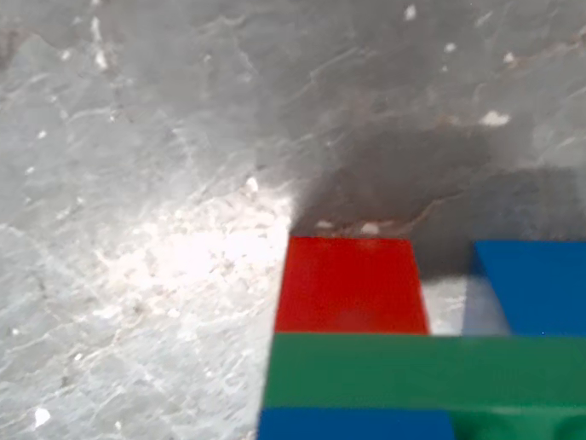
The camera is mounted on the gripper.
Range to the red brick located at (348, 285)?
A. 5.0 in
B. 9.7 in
A

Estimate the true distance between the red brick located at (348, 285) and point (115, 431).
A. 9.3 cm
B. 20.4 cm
A

